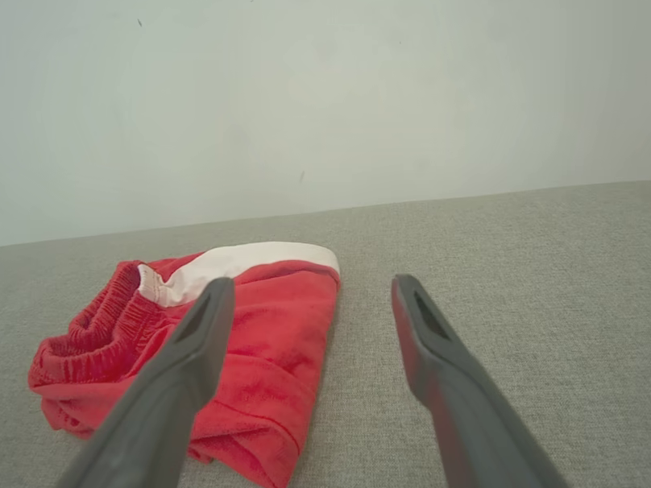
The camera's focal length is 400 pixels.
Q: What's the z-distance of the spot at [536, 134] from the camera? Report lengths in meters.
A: 0.570
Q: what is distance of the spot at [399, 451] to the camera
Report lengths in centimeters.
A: 18.2
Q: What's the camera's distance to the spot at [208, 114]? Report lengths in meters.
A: 0.615
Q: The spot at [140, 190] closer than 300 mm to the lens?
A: no
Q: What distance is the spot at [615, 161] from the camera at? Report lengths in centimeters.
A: 57.0
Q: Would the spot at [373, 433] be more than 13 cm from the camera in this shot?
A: yes
